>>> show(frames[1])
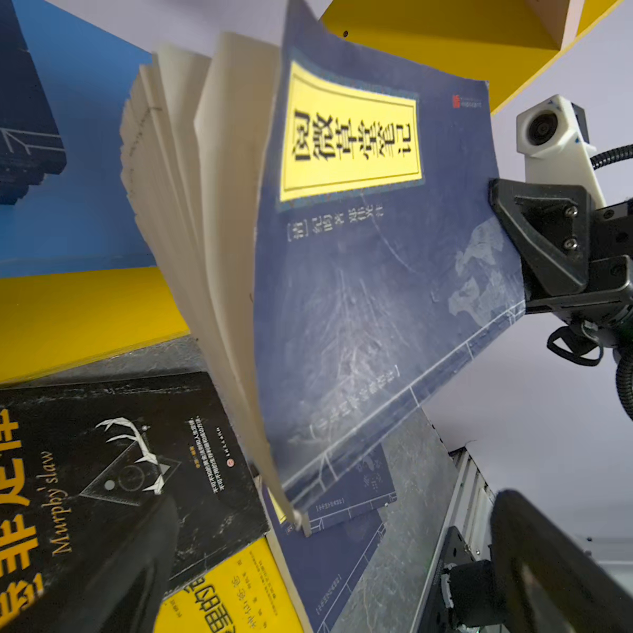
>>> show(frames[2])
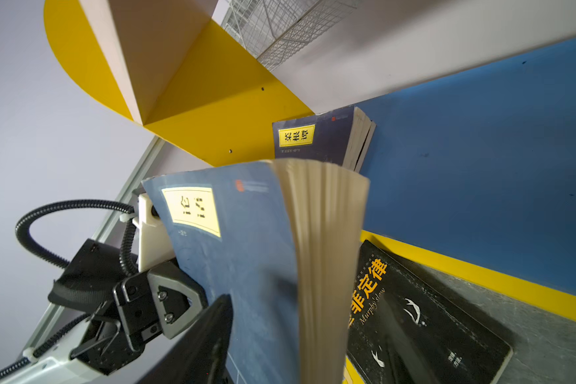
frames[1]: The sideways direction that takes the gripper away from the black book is right.
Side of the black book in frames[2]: right.
